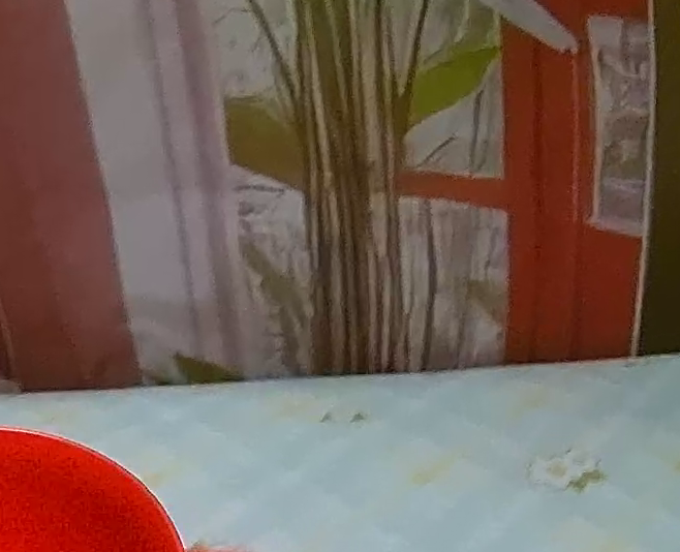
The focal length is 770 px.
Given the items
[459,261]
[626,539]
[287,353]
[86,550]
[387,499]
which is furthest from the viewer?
[287,353]

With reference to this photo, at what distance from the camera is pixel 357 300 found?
1.864 ft

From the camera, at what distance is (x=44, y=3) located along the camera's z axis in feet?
1.582

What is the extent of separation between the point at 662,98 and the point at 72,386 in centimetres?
51.5

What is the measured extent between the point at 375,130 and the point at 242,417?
209 millimetres

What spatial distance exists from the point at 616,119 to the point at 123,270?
1.236 feet

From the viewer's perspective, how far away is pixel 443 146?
1.703ft

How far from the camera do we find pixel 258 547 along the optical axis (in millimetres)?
359

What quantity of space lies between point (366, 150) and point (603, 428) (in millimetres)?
234

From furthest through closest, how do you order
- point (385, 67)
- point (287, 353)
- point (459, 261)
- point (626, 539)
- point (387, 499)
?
point (287, 353), point (459, 261), point (385, 67), point (387, 499), point (626, 539)

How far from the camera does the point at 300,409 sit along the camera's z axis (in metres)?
0.481

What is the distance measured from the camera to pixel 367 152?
1.717 ft

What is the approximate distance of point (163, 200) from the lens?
1.788 ft

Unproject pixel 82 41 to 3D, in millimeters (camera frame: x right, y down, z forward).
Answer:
(-165, -167, 495)

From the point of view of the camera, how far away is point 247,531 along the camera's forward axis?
37.1 centimetres

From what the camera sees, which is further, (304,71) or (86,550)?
(304,71)

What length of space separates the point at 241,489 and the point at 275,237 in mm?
204

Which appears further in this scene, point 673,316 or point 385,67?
point 673,316

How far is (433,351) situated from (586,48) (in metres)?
0.248

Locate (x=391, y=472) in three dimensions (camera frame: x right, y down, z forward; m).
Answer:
(0.030, 0.106, 0.415)

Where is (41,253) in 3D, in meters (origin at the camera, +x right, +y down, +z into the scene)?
(-0.225, -0.022, 0.561)

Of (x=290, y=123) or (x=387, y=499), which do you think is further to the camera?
(x=290, y=123)

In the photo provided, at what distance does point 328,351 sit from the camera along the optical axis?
1.925 feet
